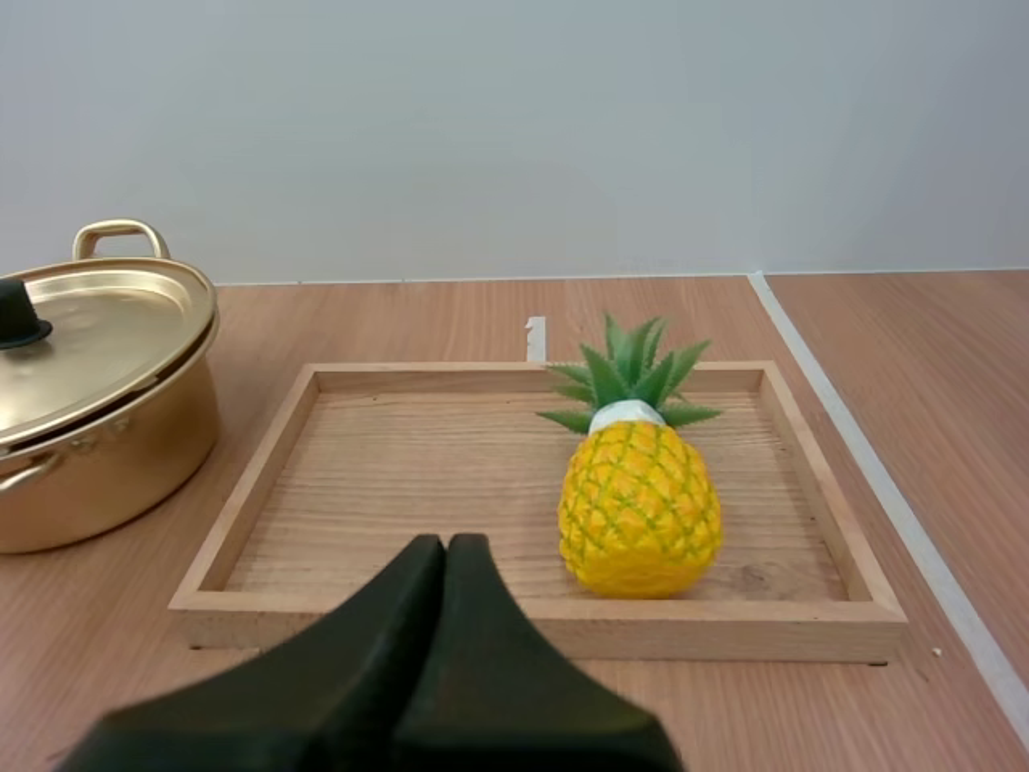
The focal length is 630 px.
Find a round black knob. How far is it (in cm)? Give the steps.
Location: (23, 328)
Opposite edges: (26, 290), (26, 344)
Size in pixels = 344 − 290 = 54 px
Actual size ≈ 2.4 cm
Depth = focal length × actual size ÷ size in pixels = 630 × 2.4 ÷ 54 = 28.0 cm
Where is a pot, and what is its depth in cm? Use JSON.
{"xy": [108, 406], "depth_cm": 25.0}
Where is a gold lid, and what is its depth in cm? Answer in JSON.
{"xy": [126, 314], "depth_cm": 30.4}
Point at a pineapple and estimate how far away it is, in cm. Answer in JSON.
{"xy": [640, 510], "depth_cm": 20.4}
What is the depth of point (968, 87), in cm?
38.4
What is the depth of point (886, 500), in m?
0.28
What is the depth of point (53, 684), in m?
0.23
